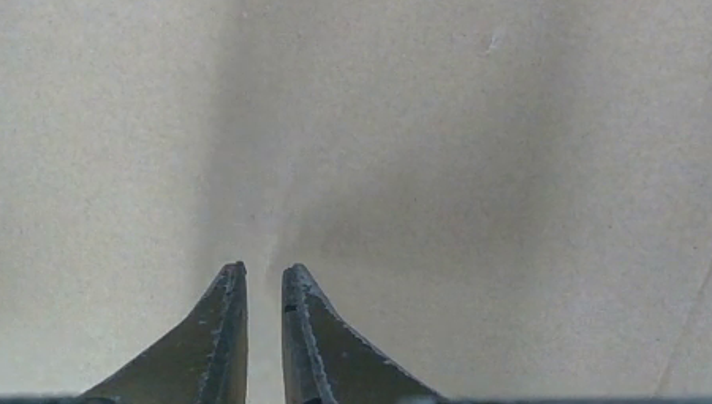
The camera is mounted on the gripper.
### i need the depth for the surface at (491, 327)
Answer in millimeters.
161 mm

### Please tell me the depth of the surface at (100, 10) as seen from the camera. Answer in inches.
6.3 in

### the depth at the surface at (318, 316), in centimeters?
11.0 cm

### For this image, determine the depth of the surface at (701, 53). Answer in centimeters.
14.6 cm

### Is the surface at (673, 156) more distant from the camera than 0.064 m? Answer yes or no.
yes

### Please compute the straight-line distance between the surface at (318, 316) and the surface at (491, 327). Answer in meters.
0.064 m

